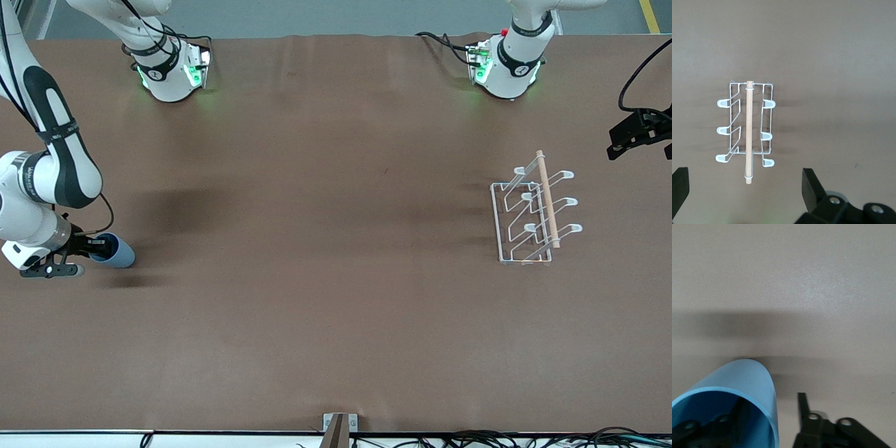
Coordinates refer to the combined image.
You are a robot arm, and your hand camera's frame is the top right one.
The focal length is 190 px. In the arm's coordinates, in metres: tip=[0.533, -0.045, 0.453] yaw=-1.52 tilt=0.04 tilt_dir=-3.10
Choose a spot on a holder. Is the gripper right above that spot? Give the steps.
Holder: pixel (749, 134)
Going straight down, the gripper lands at: (754, 108)
Error right in the picture ≈ -0.010 m
Error up in the picture ≈ -0.038 m
Picture right, in the arm's axes = (cos(yaw), sin(yaw)) = (cos(-1.52), sin(-1.52)) = (0.051, -0.999)
Picture up, in the arm's axes = (-sin(yaw), cos(yaw)) = (0.999, 0.051)
Move = error right × picture right + error up × picture up = -0.010 × (0.051, -0.999) + (-0.038) × (0.999, 0.051) = (-0.038, 0.008) m
Goal = tip + move = (0.533, -0.045) + (-0.038, 0.008) = (0.495, -0.037) m
Distance to move = √((-0.038)² + 0.008²) = 0.039 m
Lined up (within 0.02 m)? 0.039 ≥ 0.02, so no
